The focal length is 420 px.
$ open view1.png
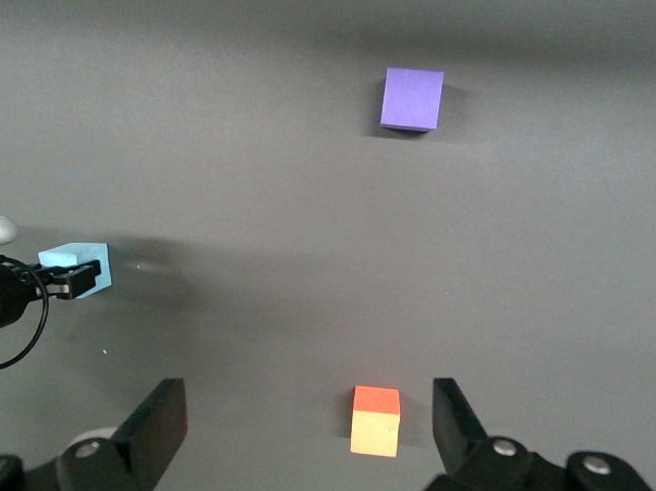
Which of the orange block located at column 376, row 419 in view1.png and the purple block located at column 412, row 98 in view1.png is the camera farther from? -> orange block
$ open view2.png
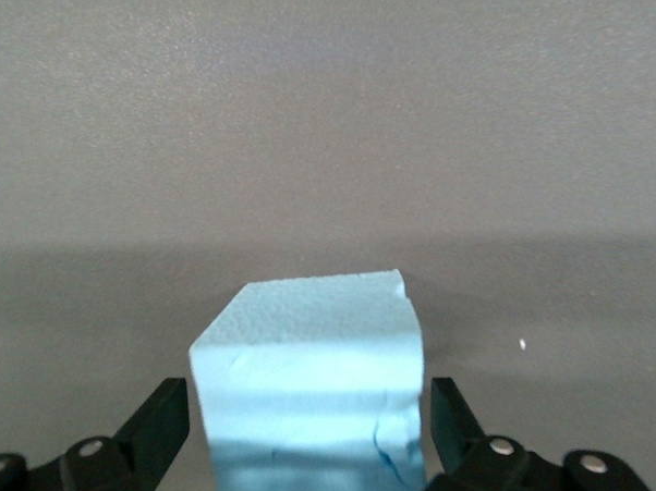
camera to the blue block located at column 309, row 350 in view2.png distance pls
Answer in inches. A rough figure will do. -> 4
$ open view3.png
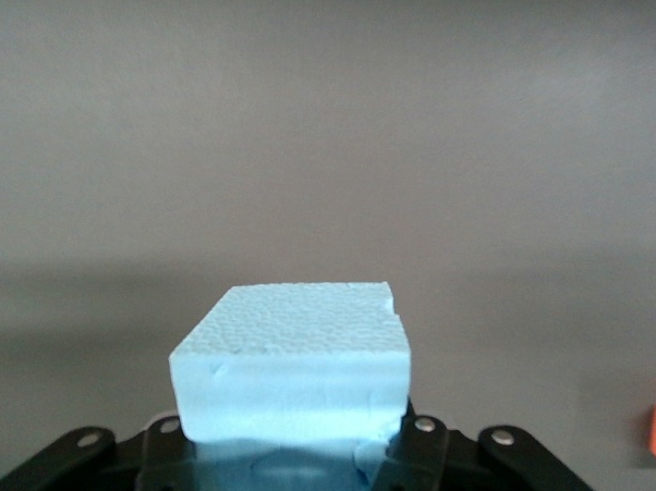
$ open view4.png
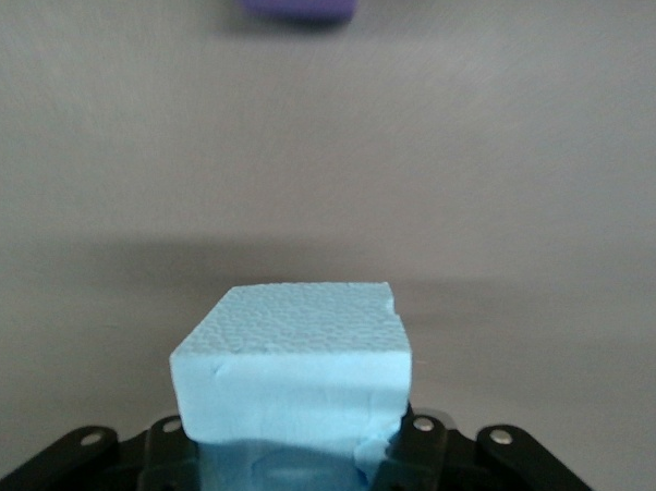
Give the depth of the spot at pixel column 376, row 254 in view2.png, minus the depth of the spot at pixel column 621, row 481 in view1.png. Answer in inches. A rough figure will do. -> 3
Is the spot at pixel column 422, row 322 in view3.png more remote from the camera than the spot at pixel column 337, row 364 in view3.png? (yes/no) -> Yes
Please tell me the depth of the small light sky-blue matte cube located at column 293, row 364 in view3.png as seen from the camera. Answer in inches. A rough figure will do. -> 4
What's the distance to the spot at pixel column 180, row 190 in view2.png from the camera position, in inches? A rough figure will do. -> 6
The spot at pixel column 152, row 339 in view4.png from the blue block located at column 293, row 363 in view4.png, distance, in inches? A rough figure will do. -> 8
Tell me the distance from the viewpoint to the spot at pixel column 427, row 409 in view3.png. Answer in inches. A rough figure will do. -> 19
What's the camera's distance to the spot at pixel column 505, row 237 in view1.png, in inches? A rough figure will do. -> 21
